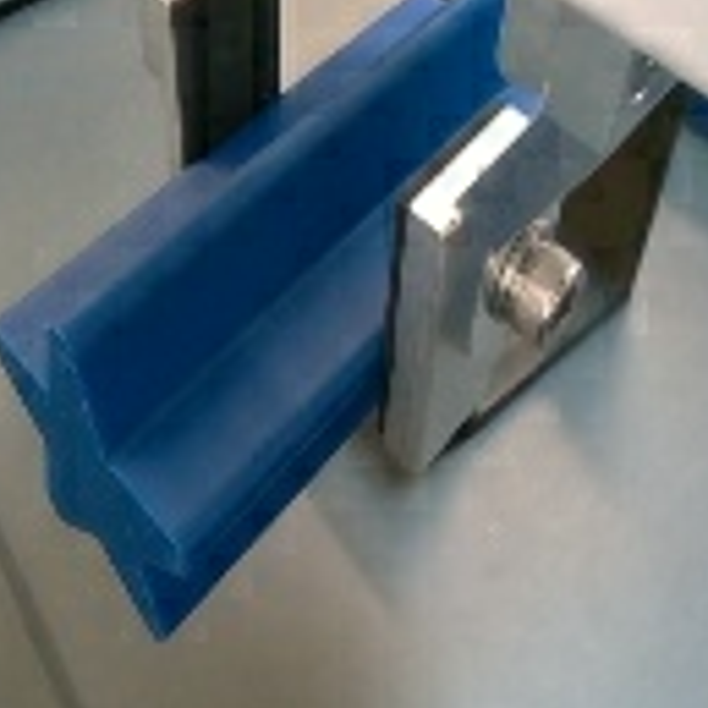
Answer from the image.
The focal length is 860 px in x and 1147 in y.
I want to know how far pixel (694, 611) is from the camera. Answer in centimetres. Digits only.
25.9
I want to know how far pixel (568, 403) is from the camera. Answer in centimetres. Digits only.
29.9
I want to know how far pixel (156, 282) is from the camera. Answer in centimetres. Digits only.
11.4
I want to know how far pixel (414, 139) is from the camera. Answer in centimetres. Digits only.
14.8
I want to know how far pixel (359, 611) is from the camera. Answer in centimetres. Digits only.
25.5
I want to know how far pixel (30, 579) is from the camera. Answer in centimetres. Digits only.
25.8
